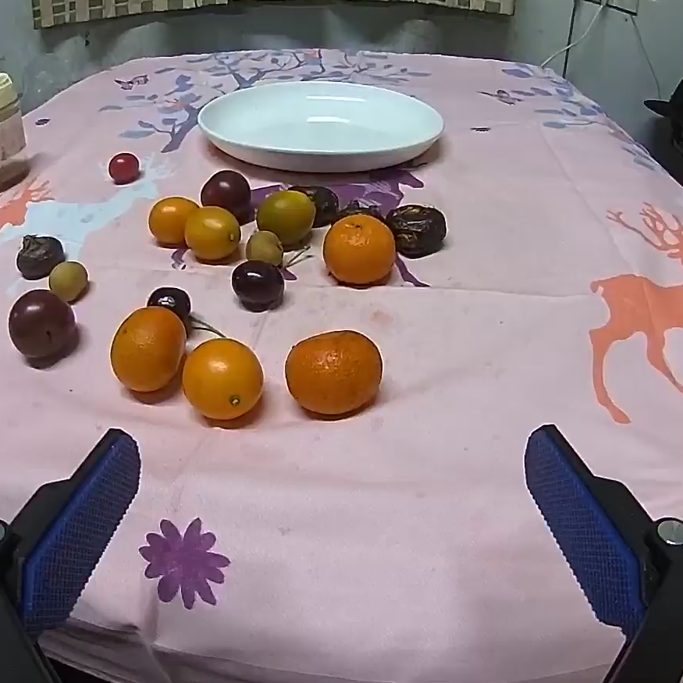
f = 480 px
If x runs from the photo's left edge rightward, is the larger orange at <360, 246>'s x minus the red cherry tomato at <126, 168>'s x negative? Answer: No.
Which direction would be a mistaken instruction for sliding from the larger orange at <360, 246> over to the red cherry tomato at <126, 168> in this image, right or left? Answer: Right.
